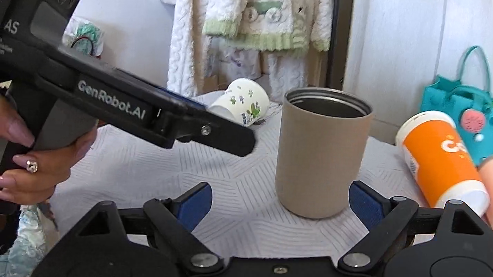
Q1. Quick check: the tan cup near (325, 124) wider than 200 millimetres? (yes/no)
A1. no

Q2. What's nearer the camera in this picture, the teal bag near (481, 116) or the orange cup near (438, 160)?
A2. Going with the orange cup.

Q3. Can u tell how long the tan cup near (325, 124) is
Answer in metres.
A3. Roughly 0.116 metres.

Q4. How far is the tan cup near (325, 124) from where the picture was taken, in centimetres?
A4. The camera is 18.1 centimetres from the tan cup near (325, 124).

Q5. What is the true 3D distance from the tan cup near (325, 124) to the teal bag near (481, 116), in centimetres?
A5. 66.0 centimetres or so.

